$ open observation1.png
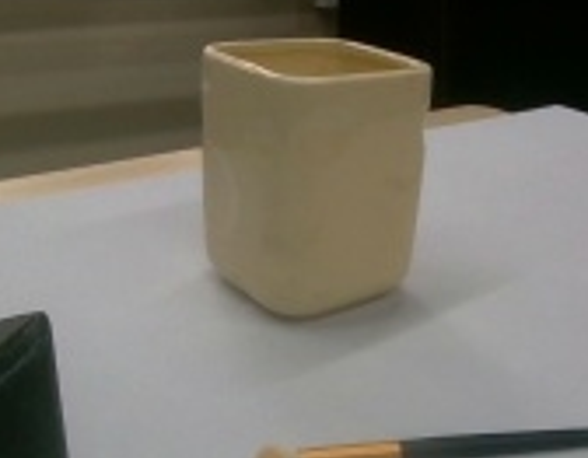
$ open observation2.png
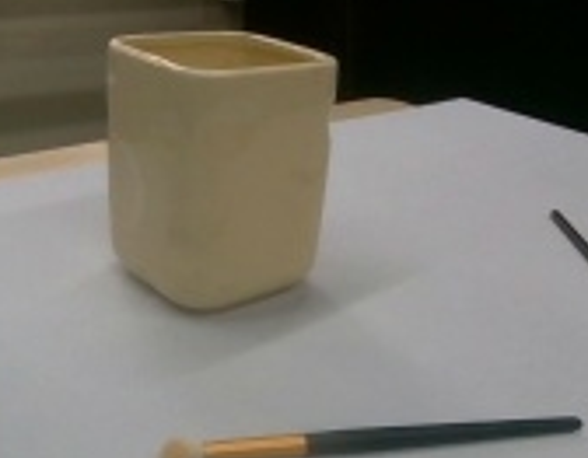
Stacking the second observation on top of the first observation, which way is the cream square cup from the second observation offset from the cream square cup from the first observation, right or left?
left
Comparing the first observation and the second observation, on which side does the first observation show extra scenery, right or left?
left
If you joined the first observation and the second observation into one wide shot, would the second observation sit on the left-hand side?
no
